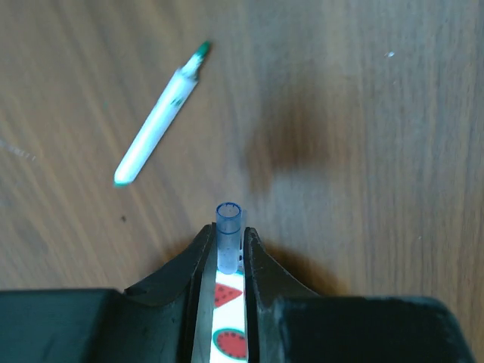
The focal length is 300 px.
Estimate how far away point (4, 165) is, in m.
0.234
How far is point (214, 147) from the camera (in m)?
0.179
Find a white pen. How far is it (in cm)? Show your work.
Location: (184, 81)
Edges: (153, 108), (171, 120)
Apparent size = sqrt((171 - 153)^2 + (120 - 108)^2) = 22 px
True size: about 1.2 cm
Distance from the camera = focal length * true size / apparent size = 300 * 1.2 / 22 = 16.4 cm
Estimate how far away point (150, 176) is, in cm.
20.1
